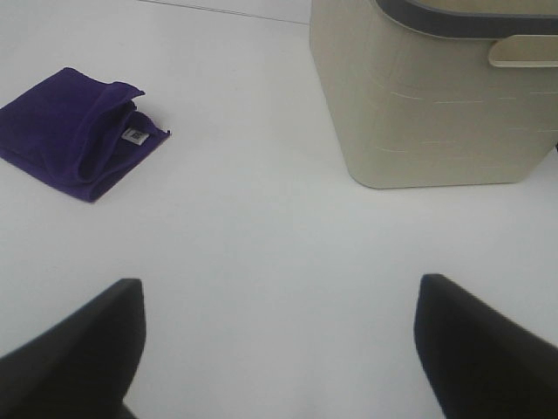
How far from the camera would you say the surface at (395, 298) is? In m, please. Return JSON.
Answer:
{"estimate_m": 0.395}
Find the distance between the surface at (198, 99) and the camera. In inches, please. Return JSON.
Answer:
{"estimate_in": 21.5}
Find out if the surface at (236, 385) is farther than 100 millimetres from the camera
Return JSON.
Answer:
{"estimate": true}
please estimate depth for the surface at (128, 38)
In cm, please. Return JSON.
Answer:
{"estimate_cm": 61.6}
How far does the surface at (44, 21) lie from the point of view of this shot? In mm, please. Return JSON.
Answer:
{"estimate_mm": 626}
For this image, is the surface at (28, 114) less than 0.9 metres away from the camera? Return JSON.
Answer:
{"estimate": true}
